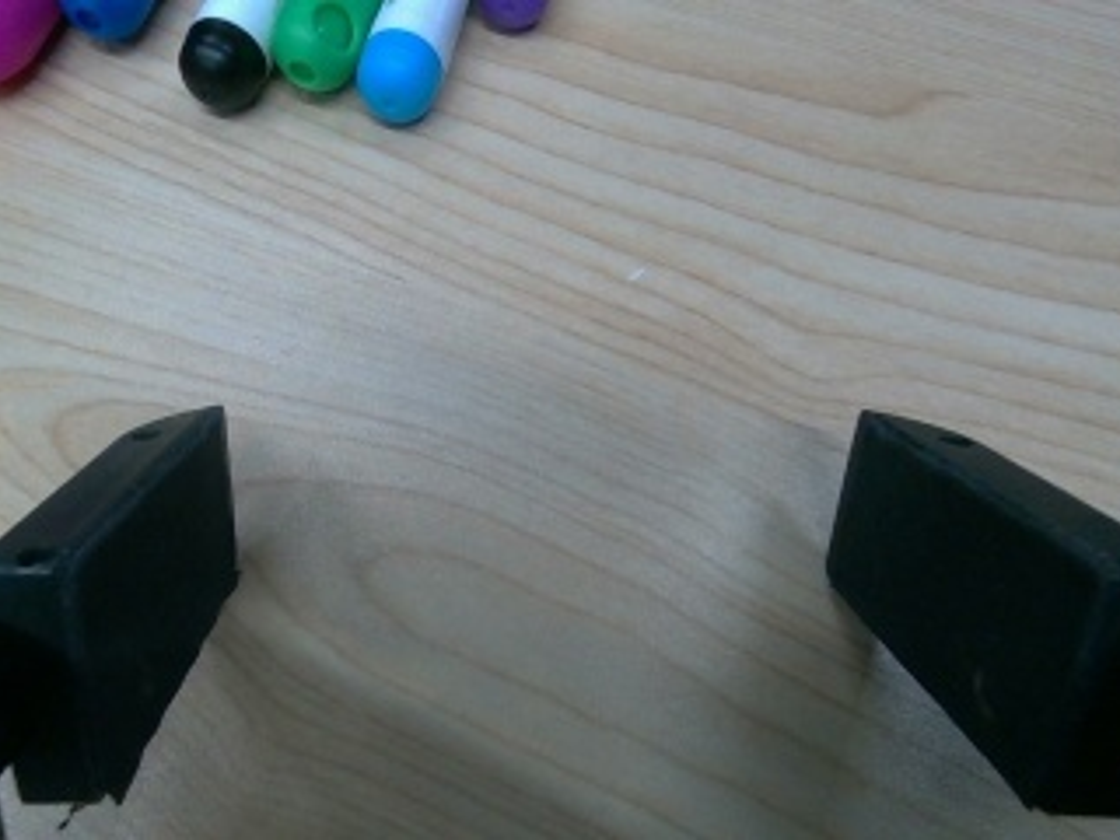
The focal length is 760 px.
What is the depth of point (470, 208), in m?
0.132
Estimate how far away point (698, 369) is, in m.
0.117
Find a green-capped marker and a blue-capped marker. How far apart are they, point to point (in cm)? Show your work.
Green-capped marker: pixel (313, 43), depth ~ 13.3 cm
Blue-capped marker: pixel (383, 85), depth ~ 13.2 cm
Offset in the image plane ~ 1.5 cm
Depth offset = 13.3 - 13.2 = 0.1 cm
Straight-line distance = sqrt(offset in the image plane**2 + depth offset**2) = sqrt(1.5**2 + 0.1**2) = 1.5 cm
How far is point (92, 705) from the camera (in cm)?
6.1
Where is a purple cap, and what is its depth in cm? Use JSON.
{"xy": [1, 47], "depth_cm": 13.7}
